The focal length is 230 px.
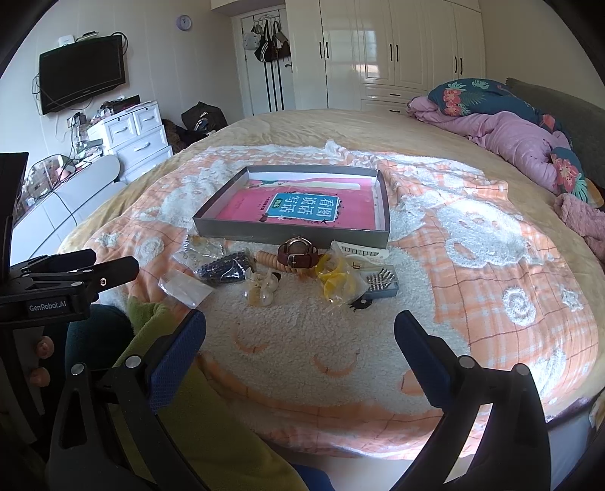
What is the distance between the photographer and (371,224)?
364 mm

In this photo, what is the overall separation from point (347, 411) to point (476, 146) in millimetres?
1300

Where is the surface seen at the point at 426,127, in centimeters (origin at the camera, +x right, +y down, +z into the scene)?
(77.8, -74.6, 113.5)

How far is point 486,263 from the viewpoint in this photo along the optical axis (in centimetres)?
26.1

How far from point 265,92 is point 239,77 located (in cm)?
51.1

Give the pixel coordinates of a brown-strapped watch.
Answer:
(299,252)

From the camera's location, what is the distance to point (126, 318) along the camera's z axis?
241 millimetres

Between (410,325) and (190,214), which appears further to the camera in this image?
(190,214)

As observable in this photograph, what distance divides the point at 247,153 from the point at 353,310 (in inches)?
25.77

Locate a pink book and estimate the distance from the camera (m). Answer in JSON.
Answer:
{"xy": [299, 208], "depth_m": 0.407}

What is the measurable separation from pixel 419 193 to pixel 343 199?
170mm

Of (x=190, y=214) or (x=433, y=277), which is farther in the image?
(x=190, y=214)

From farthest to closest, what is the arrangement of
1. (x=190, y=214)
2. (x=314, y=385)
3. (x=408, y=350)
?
(x=190, y=214) → (x=314, y=385) → (x=408, y=350)

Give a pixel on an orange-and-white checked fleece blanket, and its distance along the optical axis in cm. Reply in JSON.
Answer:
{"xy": [473, 272], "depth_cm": 24.8}

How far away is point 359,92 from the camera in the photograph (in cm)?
219.4

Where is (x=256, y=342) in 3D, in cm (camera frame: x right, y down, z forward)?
(-4.5, 9.7, 22.3)

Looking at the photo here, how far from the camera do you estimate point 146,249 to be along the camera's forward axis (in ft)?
1.107

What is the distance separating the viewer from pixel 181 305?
0.265 meters

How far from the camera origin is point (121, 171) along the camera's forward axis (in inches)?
45.01

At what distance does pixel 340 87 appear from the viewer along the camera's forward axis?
2207mm
